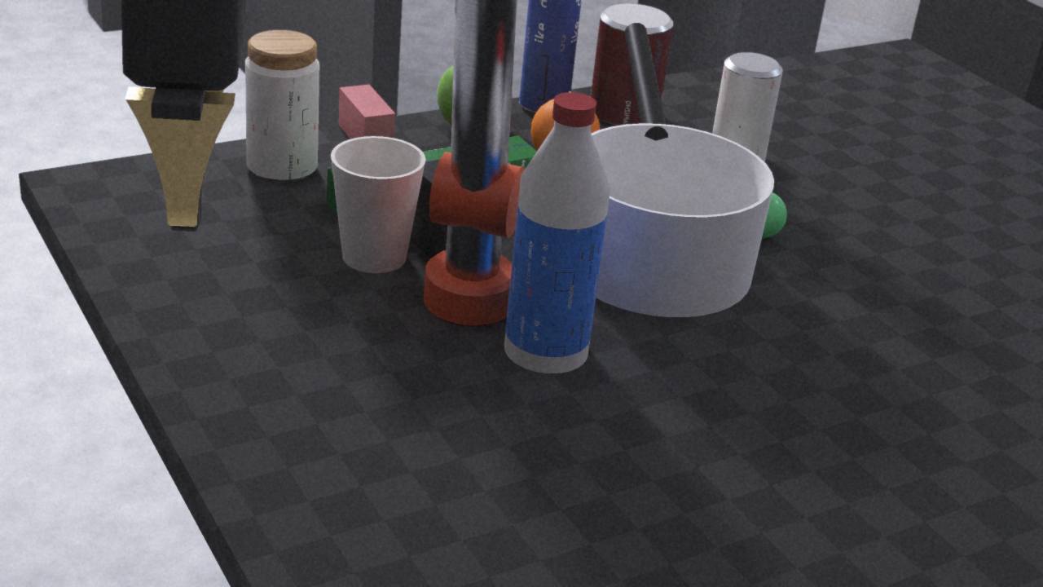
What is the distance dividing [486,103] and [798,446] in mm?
335

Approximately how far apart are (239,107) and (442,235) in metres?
2.169

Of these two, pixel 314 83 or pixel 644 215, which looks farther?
pixel 314 83

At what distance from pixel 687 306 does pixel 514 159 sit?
241 millimetres

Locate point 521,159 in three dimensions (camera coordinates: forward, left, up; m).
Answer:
(1.315, 0.000, 0.123)

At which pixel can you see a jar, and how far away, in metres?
(282, 105), 1.266 metres

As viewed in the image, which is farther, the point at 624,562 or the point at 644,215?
the point at 644,215

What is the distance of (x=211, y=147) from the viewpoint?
54.3 centimetres

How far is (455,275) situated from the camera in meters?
1.128

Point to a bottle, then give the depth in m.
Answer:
(558, 244), 1.031 m

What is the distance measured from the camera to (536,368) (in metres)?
1.089

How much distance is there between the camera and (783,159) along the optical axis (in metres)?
1.449

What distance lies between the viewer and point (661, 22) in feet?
4.719

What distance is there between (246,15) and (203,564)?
167.9cm

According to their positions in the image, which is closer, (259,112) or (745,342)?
(745,342)

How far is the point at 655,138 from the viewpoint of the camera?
4.163ft

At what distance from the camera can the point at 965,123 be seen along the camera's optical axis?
5.142ft

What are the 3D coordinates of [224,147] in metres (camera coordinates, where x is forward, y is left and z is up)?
(1.361, 0.282, 0.138)

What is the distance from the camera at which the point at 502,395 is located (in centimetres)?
106.1
